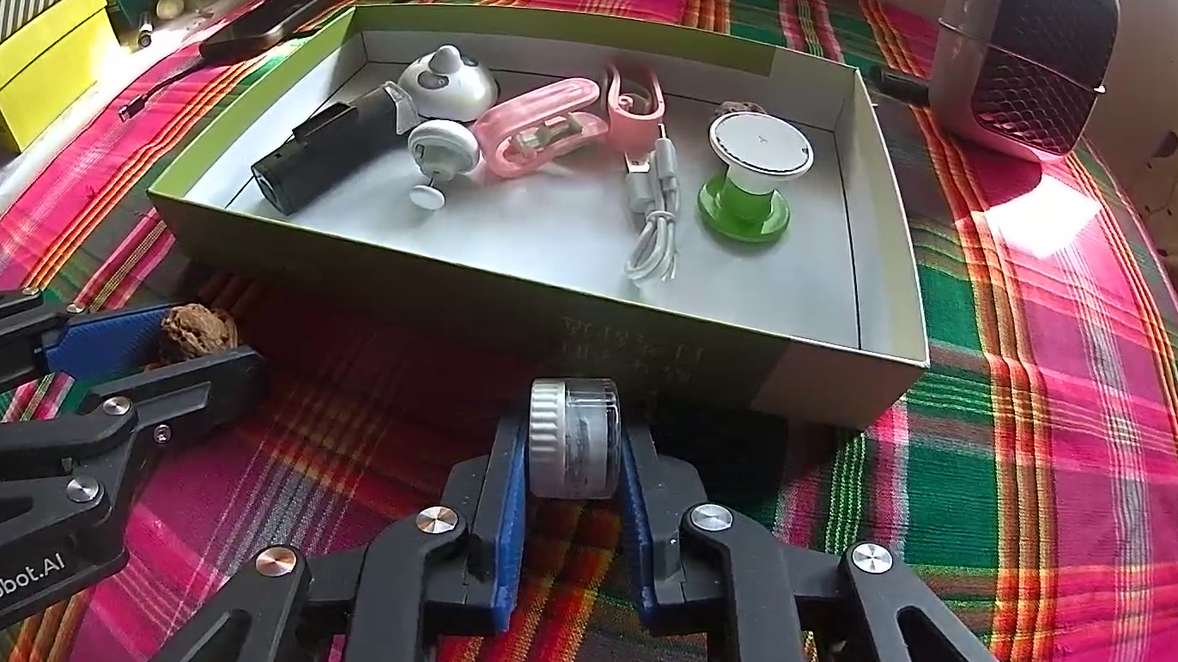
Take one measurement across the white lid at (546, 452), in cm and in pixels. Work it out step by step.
Actual size ~ 2.5 cm
Edge pixels: (546, 379), (546, 496)
Size in the image = 496 - 379 = 117 px
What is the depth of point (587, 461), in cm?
10.0
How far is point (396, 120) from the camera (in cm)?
19.1
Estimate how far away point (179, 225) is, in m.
0.147
